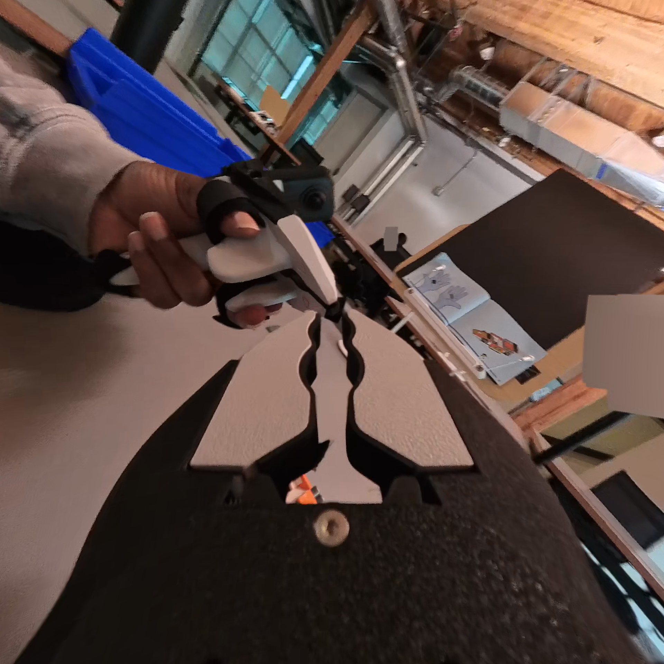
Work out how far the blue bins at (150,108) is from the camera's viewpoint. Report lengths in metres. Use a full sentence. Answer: The distance between the lens and the blue bins at (150,108) is 0.422 metres.
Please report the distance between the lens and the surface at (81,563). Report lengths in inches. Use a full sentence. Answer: The surface at (81,563) sits 1.9 inches from the camera.
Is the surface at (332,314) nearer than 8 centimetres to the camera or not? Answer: Nope.
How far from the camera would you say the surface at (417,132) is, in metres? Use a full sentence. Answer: The surface at (417,132) has a depth from the camera of 4.653 metres.
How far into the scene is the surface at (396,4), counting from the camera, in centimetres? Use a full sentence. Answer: The distance between the lens and the surface at (396,4) is 329.1 centimetres.
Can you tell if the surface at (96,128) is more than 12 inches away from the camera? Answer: Nope.
